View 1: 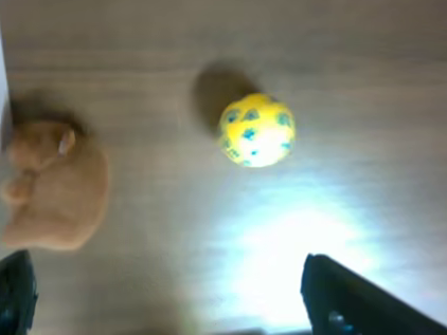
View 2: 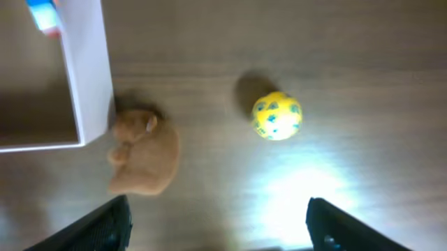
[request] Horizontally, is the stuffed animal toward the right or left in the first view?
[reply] left
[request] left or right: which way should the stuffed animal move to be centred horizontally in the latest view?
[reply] right
